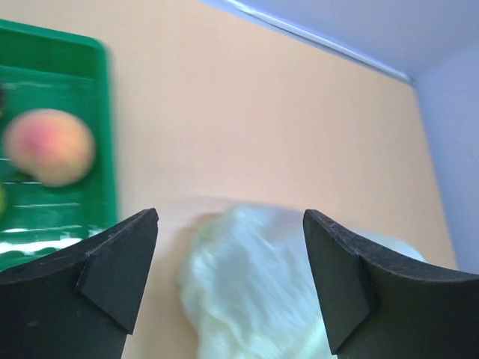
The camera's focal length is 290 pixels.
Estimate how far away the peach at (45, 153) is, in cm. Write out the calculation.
Physical size ≈ 7.2 cm
Endpoints: (32, 175), (70, 114)
Size in pixels = √((70 − 32)² + (175 − 114)²) = 72 px
Depth = focal length × physical size ÷ size in pixels = 290 × 7.2 ÷ 72 = 29.0 cm
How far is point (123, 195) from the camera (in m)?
0.357
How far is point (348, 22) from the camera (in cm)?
62.0
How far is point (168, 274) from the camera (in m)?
0.358
